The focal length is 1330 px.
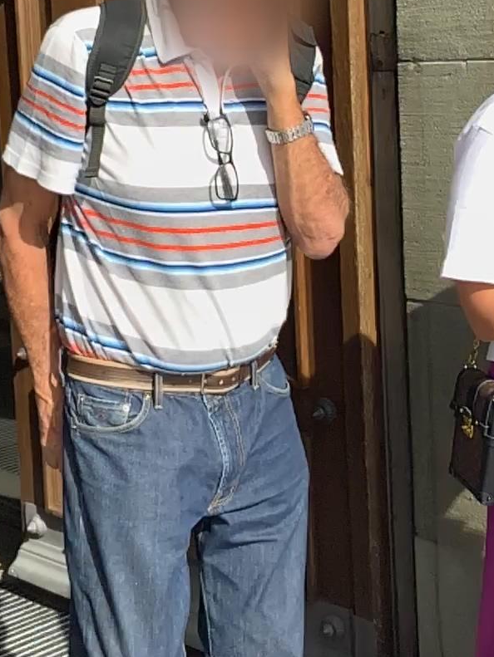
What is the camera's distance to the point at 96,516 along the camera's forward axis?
6.62ft

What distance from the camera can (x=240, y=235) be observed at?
199 cm

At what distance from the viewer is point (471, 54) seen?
2598 millimetres

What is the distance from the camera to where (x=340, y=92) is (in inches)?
111

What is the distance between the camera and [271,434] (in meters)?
2.20

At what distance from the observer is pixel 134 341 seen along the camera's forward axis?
197cm

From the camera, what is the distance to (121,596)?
2.00m

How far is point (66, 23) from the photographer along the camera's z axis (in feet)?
6.16

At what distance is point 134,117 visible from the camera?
1.90 metres
